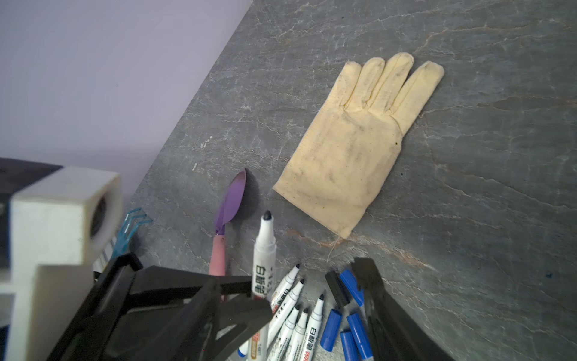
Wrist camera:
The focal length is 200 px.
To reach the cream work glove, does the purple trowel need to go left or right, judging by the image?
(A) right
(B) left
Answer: A
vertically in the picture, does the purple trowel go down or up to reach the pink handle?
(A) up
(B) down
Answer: B
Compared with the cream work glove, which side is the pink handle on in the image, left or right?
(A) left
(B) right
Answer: A
